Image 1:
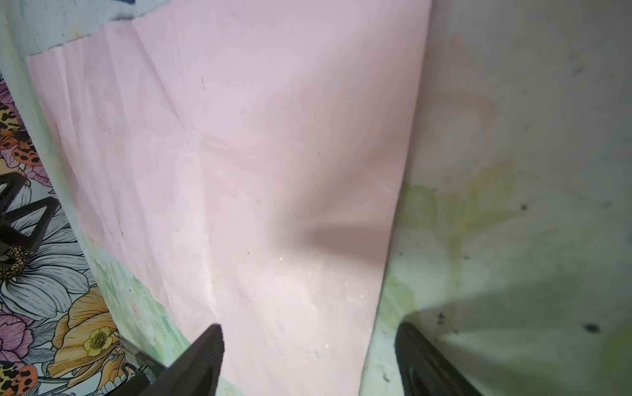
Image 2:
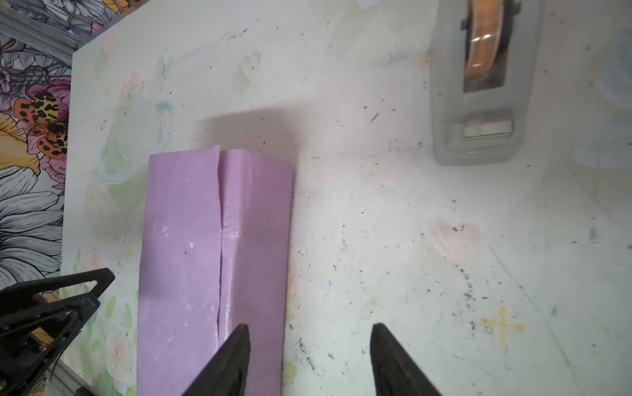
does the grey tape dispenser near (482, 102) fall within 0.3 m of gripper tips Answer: yes
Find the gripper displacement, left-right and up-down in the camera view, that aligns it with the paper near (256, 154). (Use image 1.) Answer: 0.026 m left; 0.060 m up
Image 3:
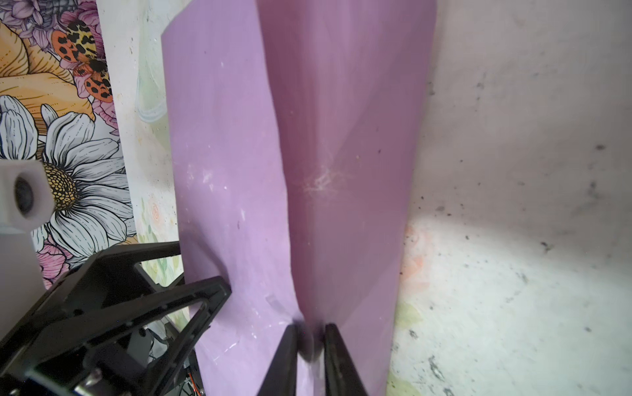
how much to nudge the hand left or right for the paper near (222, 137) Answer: 0.038 m left
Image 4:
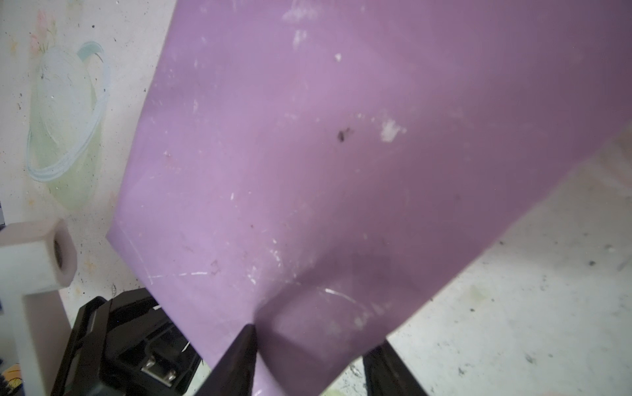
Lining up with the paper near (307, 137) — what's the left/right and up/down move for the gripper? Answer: 0.001 m right; 0.074 m up
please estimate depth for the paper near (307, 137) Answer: 0.074 m
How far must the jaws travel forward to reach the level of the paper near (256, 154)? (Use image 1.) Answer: 0.051 m
